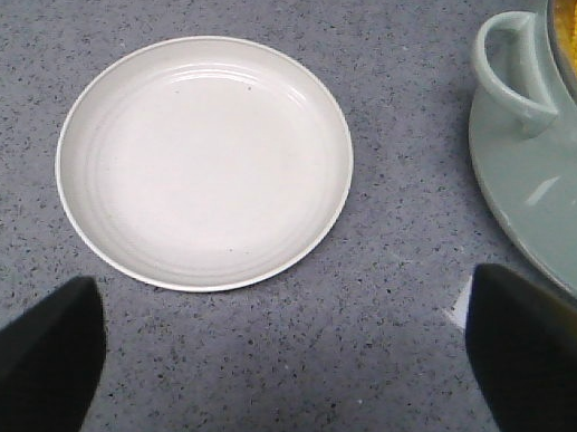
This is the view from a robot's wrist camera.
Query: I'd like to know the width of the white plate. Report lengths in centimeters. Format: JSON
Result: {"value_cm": 19.3}
